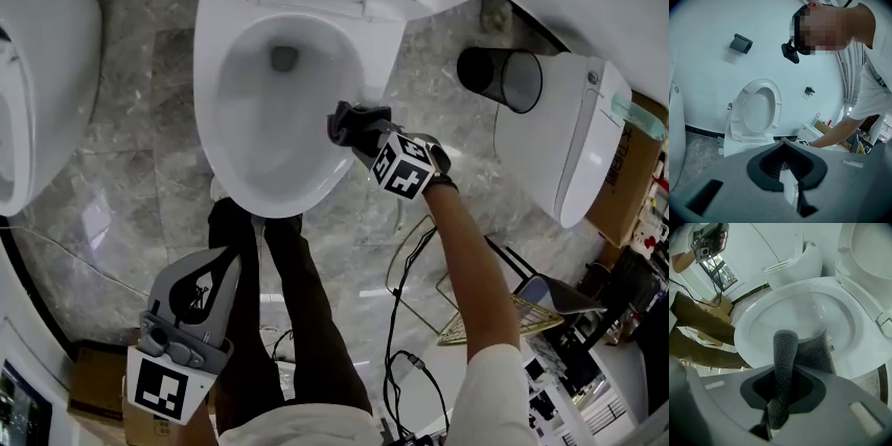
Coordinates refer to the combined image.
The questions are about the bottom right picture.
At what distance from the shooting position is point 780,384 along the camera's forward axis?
0.08 metres

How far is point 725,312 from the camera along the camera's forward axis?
4.133ft

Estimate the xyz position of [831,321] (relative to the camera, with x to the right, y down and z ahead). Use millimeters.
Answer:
(260, -67, 272)

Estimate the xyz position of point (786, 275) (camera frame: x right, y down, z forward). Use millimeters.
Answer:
(52, -564, 501)

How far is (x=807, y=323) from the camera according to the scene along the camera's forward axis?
0.34 meters

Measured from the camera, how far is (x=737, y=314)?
116.7 cm

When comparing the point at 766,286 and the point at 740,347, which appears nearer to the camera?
the point at 740,347

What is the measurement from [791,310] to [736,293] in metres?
1.69

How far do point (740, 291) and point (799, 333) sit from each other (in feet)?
5.46

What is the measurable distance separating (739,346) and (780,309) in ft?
0.78

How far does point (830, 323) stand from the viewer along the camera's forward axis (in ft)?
0.93

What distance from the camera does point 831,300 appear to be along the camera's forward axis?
0.21 m

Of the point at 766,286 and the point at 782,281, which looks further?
the point at 766,286

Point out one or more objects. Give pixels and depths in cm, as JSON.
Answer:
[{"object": "grey cloth", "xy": [785, 349], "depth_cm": 8.5}]

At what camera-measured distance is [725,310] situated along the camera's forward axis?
4.114 feet

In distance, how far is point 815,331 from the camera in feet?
1.16

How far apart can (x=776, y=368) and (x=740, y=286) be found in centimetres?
175.9

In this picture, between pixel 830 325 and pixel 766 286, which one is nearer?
pixel 830 325
